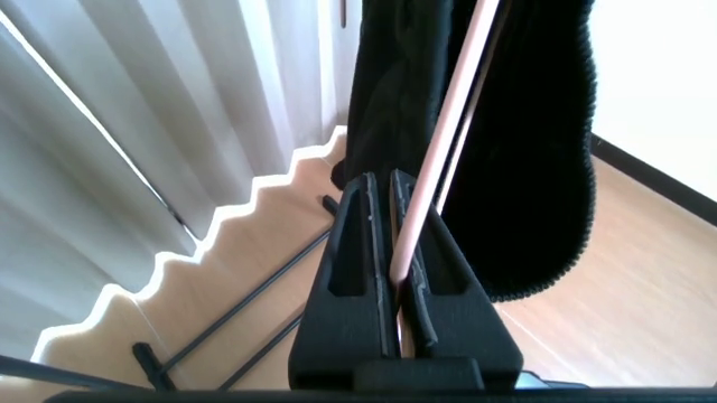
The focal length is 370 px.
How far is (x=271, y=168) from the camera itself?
1348mm

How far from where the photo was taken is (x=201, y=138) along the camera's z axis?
100.3 centimetres

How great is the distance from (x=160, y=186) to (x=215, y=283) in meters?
0.396

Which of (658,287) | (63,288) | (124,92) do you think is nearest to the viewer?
(124,92)

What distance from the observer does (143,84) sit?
32.44 inches

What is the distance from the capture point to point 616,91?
1.312 meters

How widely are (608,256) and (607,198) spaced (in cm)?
26.1

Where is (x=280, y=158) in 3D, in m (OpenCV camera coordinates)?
(-0.266, -0.151, 1.312)

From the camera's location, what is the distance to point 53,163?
772mm

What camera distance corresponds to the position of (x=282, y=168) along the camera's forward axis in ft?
4.475

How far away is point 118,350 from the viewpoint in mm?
1085

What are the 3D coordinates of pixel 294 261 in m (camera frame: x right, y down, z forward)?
(-0.206, 0.207, 1.238)

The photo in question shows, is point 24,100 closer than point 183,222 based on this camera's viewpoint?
Yes

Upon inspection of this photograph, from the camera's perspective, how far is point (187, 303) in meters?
1.165

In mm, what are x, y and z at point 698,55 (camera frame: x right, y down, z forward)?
(1038, -437, 1091)

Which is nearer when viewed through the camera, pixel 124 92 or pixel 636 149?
pixel 124 92

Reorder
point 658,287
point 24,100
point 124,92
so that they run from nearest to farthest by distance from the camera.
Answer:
point 24,100 → point 124,92 → point 658,287

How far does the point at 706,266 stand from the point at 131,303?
6.316ft

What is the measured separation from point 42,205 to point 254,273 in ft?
1.993

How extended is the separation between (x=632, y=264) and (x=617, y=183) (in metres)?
0.359

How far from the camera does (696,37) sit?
107.1 cm

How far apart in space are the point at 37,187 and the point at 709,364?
1817 millimetres
